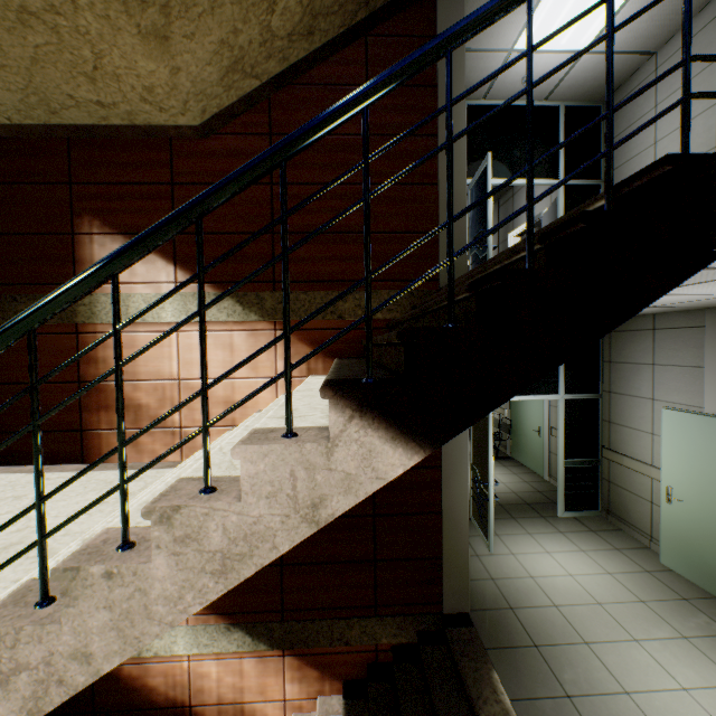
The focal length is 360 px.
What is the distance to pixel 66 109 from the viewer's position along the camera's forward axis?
3.16m

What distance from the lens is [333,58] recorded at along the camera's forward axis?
368cm

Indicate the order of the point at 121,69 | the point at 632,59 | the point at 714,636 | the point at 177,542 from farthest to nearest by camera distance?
the point at 632,59, the point at 714,636, the point at 121,69, the point at 177,542

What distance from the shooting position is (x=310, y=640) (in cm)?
384

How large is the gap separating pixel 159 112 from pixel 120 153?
742 mm

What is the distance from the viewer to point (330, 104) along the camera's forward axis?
3695mm

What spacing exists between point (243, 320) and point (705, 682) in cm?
525

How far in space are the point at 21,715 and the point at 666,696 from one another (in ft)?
14.3

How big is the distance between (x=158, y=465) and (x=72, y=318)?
1.73 meters

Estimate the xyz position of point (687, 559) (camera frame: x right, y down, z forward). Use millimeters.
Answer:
(3980, 2439, 4324)

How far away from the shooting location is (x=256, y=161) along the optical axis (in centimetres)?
112

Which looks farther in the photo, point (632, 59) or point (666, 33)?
point (632, 59)

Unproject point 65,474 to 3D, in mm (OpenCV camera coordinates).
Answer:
(-2771, 1107, 3391)

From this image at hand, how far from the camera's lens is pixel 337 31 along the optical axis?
342 cm

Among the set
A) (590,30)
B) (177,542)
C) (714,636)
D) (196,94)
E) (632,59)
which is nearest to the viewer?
(177,542)

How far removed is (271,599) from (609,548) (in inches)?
183

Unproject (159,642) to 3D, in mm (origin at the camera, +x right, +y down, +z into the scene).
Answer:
(-2091, 2998, 3770)

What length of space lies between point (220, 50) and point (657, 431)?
6607 mm

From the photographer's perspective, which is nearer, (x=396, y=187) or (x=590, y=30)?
(x=396, y=187)

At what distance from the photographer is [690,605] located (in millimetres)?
3941

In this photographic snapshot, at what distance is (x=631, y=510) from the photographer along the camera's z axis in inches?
213

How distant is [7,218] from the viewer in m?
3.59

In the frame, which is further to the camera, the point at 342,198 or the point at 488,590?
the point at 488,590
